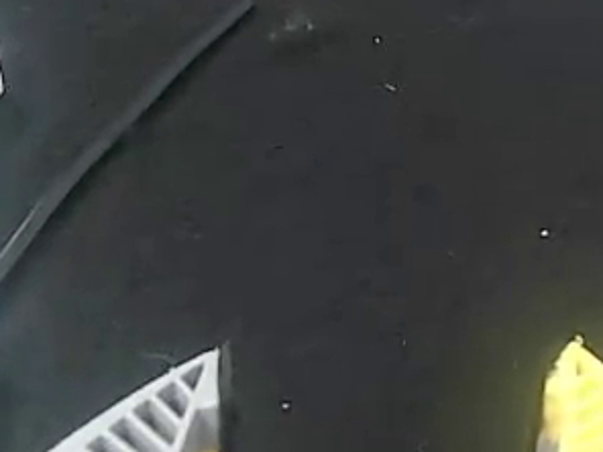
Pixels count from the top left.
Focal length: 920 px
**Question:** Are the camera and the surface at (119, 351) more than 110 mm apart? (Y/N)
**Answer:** Y.

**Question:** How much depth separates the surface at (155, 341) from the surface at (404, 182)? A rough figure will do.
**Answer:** Just about 32 mm.

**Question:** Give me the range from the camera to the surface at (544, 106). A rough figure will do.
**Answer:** Roughly 264 mm from the viewpoint.

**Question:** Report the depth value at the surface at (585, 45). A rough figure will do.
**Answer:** That's 282 mm.

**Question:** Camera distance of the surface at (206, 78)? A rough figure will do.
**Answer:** Roughly 263 mm.

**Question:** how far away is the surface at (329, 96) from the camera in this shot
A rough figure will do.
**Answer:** It's about 262 mm away.

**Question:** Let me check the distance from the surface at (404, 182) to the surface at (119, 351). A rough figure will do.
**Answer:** Around 86 mm, point to point.

